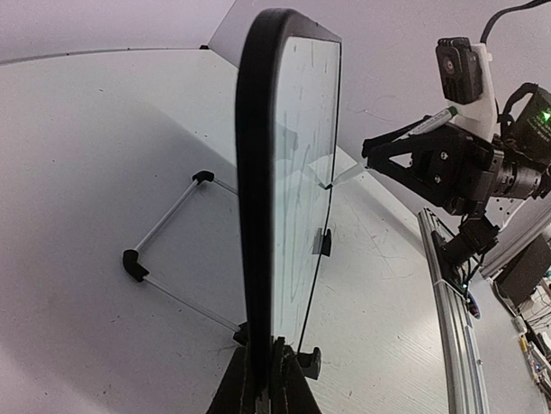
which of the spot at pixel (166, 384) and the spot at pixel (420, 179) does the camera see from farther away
the spot at pixel (420, 179)

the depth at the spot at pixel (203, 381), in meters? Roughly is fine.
0.18 m

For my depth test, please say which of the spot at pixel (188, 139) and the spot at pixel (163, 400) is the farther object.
the spot at pixel (188, 139)

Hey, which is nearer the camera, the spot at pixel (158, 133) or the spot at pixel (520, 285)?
the spot at pixel (158, 133)

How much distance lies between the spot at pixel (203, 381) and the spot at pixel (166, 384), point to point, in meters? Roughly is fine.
0.03 m

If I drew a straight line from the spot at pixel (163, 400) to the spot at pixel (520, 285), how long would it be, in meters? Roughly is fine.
1.15 m

